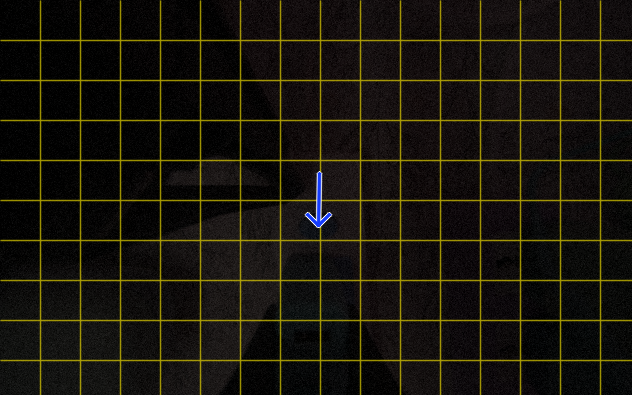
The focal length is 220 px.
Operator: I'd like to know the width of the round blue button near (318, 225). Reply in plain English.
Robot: About 1.3 cm across.
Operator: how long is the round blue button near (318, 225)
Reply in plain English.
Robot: Around 2.0 cm, longest side.
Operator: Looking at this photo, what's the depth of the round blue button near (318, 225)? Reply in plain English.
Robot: I'd say 11.4 cm.
